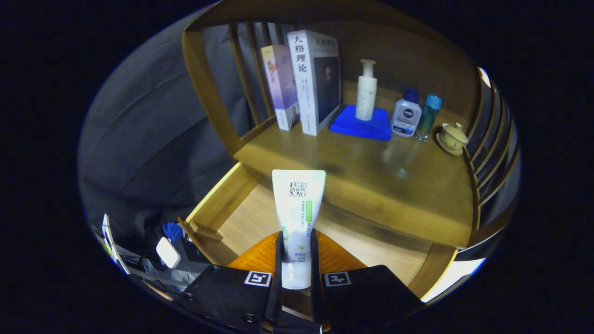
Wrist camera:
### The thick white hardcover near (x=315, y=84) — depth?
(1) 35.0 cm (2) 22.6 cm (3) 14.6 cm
2

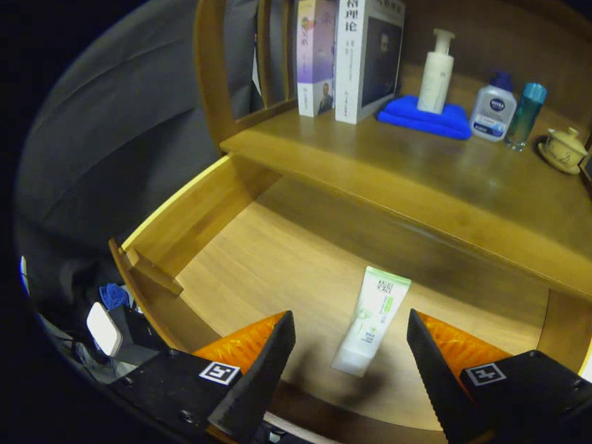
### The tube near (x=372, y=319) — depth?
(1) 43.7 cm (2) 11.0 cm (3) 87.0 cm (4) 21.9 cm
4

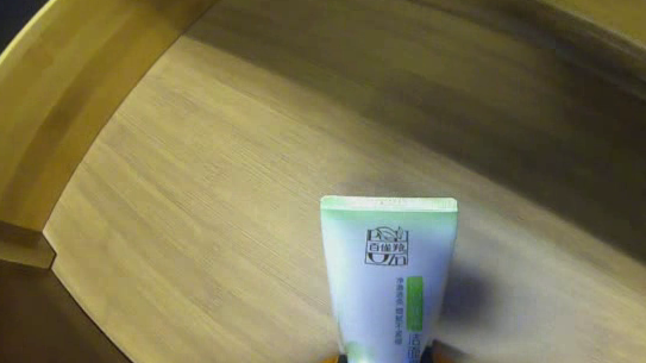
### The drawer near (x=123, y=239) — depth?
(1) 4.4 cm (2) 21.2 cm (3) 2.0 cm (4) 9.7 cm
2

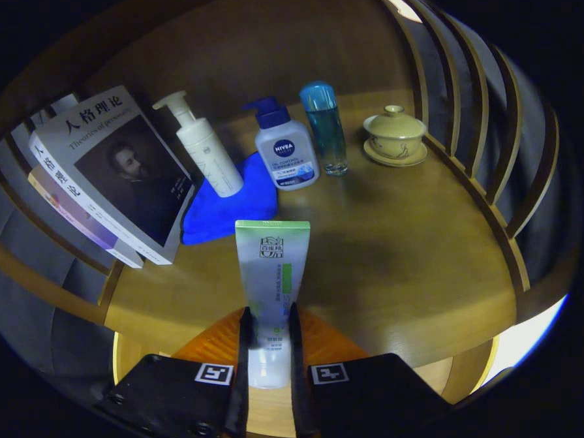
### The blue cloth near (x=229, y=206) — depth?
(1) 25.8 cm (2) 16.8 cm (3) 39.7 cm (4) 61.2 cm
1

